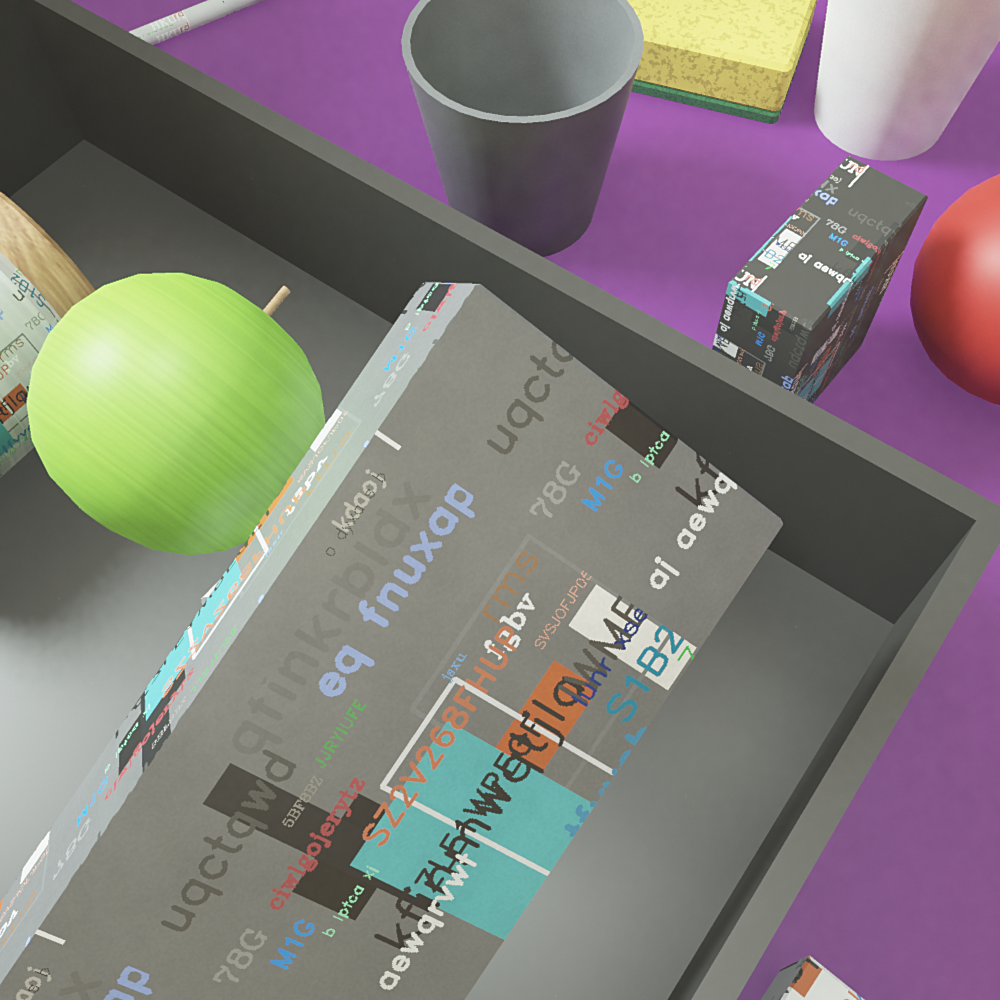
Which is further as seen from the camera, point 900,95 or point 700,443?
point 900,95

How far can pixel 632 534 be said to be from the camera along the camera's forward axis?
0.216m

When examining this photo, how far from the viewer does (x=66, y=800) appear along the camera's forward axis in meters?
0.323

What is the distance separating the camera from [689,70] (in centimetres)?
45.3

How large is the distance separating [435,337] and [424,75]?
0.231 meters

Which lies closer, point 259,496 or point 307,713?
point 307,713

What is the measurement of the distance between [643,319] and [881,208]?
0.283 feet

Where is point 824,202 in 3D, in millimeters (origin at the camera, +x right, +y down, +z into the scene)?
(102, -93, 334)

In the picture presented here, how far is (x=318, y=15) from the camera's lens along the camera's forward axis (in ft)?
1.653

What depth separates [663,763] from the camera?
1.065ft

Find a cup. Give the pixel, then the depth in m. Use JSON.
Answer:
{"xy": [523, 75], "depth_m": 0.424}

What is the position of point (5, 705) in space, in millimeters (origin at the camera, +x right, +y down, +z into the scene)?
(-157, 65, 338)

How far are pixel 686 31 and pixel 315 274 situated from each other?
0.618ft

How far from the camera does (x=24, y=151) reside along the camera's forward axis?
1.445 ft

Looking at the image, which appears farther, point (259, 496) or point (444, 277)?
point (444, 277)

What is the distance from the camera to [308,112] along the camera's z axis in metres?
0.472

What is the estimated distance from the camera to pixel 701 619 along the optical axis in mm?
225

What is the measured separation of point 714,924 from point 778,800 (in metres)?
0.043
